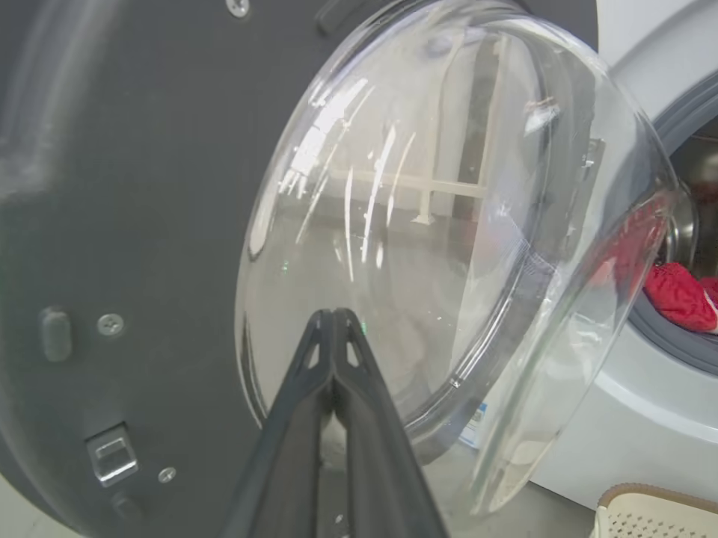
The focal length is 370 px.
How far away does the surface at [689, 400] sit from the point where this was shot? Reply in plain English.
Answer:
Maybe 0.435 m.
Depth estimate for the surface at [601, 456], please. Reply in plain English.
Answer:
Looks like 0.504 m.
The surface at [670, 276] or the surface at [650, 31]: which one is nearer the camera? Reply in plain English.
Answer:
The surface at [650, 31] is closer to the camera.
